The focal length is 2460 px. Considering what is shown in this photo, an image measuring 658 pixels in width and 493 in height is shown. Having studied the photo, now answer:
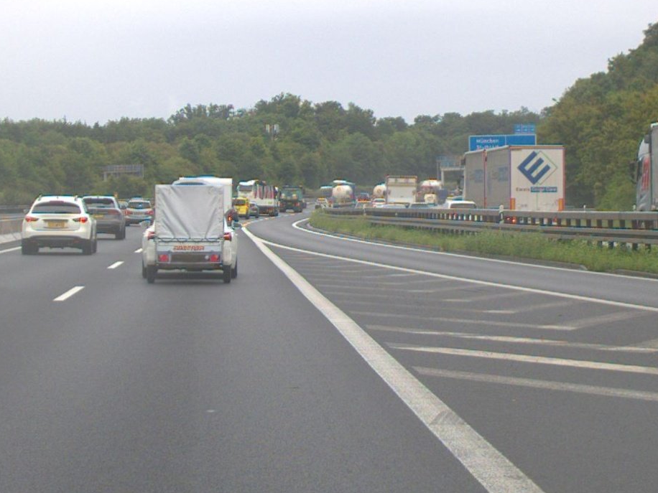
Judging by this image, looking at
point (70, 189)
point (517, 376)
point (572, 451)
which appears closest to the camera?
point (572, 451)

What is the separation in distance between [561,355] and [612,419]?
22.2 feet

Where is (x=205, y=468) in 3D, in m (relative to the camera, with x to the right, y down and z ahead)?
(-0.70, 1.25, 13.91)

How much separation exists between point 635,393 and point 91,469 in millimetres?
7026

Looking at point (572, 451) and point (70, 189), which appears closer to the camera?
point (572, 451)

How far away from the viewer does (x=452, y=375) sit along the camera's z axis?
20909 millimetres

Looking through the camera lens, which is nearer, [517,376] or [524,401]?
[524,401]

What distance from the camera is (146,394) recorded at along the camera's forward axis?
19013 millimetres

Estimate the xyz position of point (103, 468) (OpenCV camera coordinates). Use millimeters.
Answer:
(-1241, 1218, 13526)

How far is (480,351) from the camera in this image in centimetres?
2448

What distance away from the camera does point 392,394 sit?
1913 centimetres

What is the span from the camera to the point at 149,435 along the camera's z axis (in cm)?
1590

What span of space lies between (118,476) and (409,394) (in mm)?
6001

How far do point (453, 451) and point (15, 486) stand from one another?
3.18 meters

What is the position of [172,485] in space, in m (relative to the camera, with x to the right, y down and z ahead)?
(-0.83, 1.26, 13.05)

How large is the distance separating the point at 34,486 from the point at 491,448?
3.29m

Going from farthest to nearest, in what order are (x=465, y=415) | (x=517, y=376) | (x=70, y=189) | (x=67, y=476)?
(x=70, y=189) > (x=517, y=376) > (x=465, y=415) > (x=67, y=476)

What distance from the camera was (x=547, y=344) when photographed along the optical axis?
2565 cm

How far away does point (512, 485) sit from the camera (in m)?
13.2

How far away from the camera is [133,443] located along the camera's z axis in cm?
1507

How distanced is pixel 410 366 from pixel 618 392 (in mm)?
3251

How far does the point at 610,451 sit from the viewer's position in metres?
14.9
